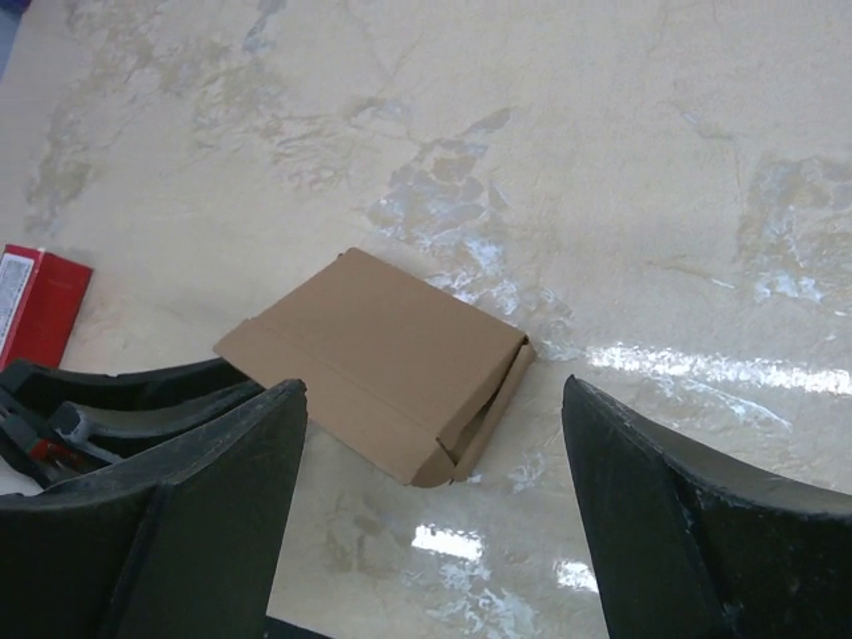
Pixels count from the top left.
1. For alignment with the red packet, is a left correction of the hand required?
yep
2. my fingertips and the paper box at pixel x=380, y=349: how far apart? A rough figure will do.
around 122 mm
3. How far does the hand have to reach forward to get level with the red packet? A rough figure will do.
around 192 mm
